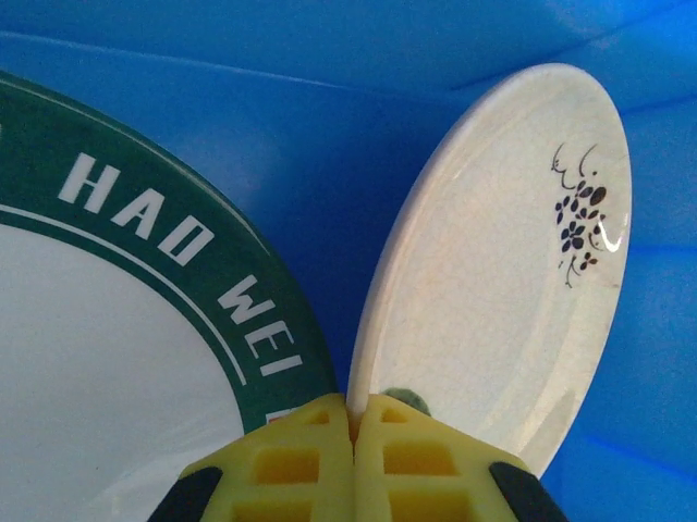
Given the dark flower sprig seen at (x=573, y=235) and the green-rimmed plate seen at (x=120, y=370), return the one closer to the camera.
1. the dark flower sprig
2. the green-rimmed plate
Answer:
2
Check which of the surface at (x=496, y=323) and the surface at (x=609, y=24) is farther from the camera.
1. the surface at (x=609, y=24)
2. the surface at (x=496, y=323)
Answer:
2
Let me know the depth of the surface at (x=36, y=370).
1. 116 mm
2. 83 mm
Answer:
2
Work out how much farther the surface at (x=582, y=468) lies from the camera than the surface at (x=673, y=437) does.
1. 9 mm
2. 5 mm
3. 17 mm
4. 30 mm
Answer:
4
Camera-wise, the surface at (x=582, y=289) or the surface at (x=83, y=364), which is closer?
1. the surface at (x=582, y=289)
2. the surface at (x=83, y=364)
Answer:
2
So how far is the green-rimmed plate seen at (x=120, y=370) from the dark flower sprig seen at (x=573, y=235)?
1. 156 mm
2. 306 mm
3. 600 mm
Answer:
1
